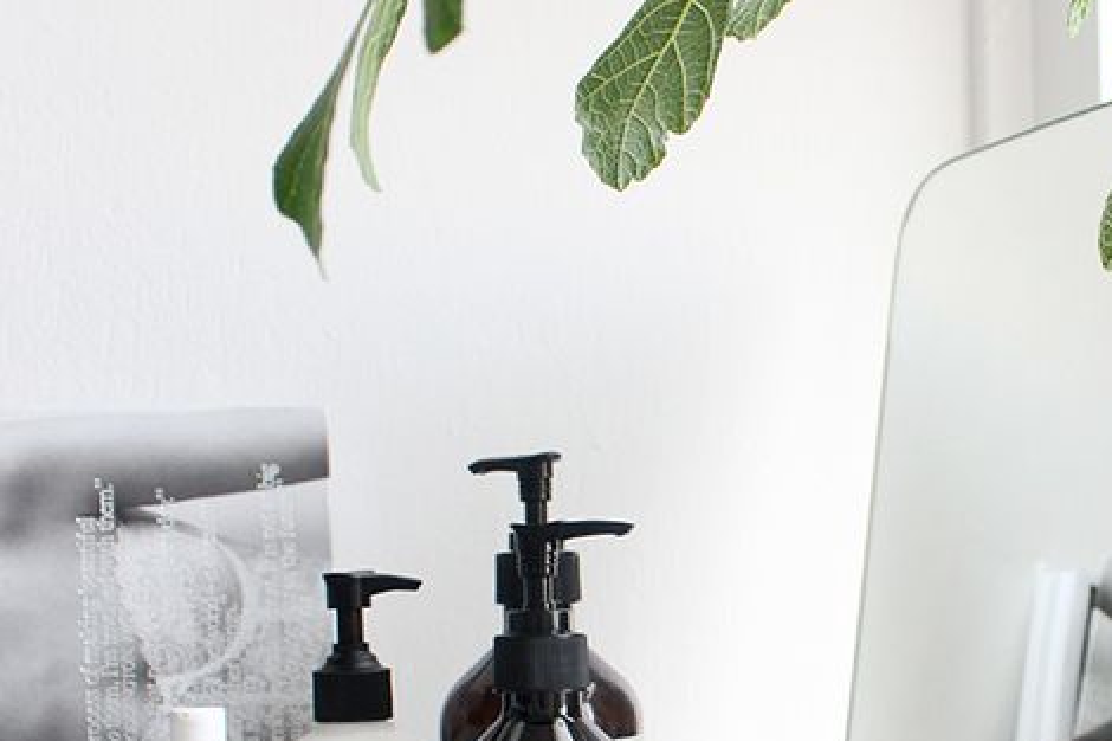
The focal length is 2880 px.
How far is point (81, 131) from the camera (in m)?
1.233
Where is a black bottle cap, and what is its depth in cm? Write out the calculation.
Pixel: (540, 607)
Opposite edges: (531, 690), (559, 519)
Apparent span = √((559 - 531)² + (690 - 519)²) = 173 px
Actual span ≈ 6.7 cm
Depth = focal length × actual span / apparent span = 2880 × 6.7 / 173 = 111.5 cm
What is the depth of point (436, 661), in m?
1.330
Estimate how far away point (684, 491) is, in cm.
141.3
